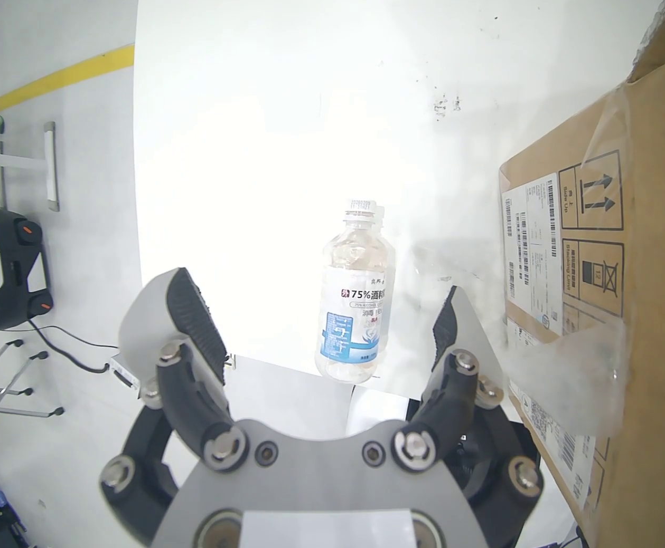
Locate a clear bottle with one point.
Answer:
(353, 291)

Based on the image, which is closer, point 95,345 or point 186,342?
point 186,342

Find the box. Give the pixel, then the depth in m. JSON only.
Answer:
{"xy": [577, 258], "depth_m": 0.120}

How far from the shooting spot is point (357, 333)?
0.771 feet

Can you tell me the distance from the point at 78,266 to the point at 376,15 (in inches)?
70.68

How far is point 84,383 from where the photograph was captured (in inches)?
56.77

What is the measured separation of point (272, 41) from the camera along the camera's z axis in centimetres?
27.0

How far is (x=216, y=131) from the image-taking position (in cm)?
30.5

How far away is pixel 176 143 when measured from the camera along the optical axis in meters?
0.32

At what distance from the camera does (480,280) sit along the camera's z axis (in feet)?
0.85

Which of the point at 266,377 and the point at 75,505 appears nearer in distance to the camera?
the point at 266,377

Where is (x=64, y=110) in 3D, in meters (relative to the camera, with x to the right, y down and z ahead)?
(-1.388, -0.851, 1.135)

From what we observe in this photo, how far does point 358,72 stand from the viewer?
0.834ft

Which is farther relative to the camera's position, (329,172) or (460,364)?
(329,172)

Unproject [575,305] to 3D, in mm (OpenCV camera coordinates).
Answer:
(122, 16, 122)

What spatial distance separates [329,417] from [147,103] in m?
1.11

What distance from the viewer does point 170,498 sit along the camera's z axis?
6.2cm

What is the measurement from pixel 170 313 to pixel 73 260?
1839 mm

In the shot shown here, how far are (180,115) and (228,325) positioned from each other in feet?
0.94
